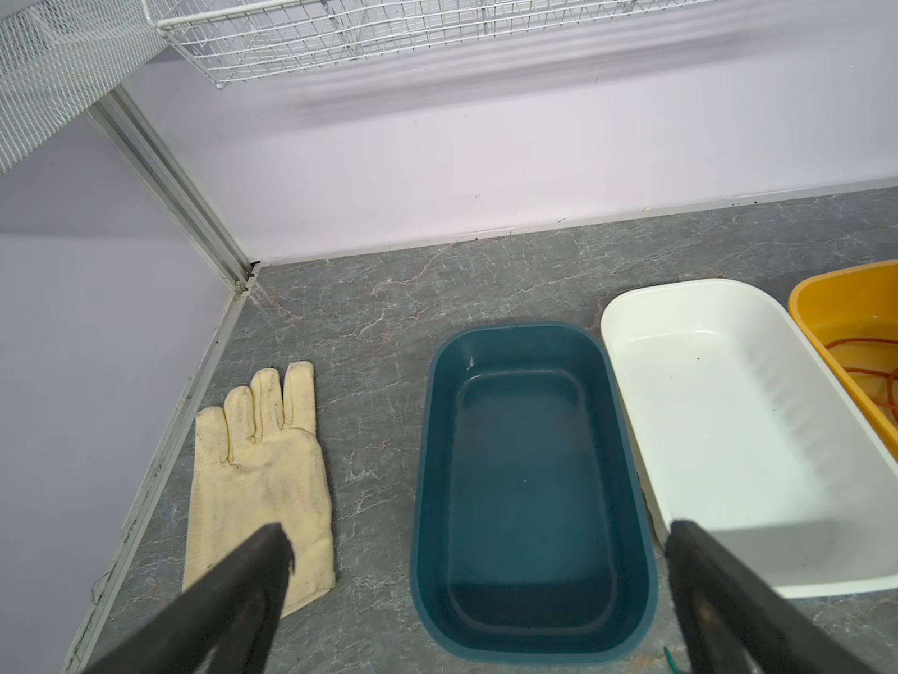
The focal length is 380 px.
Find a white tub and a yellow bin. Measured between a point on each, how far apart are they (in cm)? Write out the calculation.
White tub: pixel (764, 459), depth ≈ 33.0 cm
Yellow bin: pixel (873, 300), depth ≈ 38.0 cm
Difference across the image ≈ 20.0 cm
Depth difference = 38.0 - 33.0 = 5.0 cm
Straight-line distance = sqrt(difference across the image^2 + depth difference^2) = sqrt(20.0^2 + 5.0^2) = 20.6 cm
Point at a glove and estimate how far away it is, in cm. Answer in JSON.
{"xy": [259, 461], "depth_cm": 39.0}
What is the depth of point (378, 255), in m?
0.57
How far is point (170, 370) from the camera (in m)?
0.47
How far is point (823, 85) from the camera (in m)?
0.46
